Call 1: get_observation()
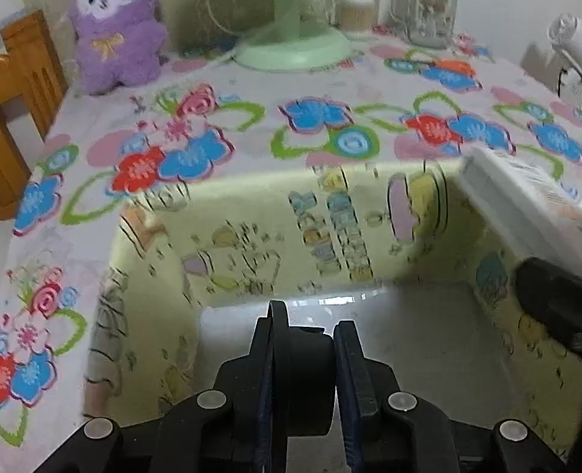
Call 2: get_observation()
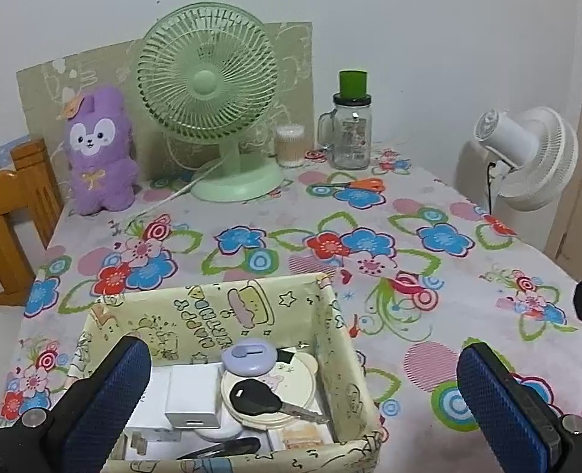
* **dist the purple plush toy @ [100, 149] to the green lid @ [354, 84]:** 18.0in
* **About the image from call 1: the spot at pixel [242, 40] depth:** 18.7in
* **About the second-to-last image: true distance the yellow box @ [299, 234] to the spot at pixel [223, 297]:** 2.4in
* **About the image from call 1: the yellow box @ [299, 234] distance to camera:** 6.7in
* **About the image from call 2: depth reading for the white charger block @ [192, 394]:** 9.7in
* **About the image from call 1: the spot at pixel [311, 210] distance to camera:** 6.3in
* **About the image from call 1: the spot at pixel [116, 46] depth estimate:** 15.7in
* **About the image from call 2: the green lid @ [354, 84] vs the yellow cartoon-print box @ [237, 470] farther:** the green lid
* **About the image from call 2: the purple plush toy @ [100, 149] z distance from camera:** 22.1in
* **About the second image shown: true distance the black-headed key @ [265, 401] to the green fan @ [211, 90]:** 15.5in
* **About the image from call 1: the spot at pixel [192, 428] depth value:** 2.6in
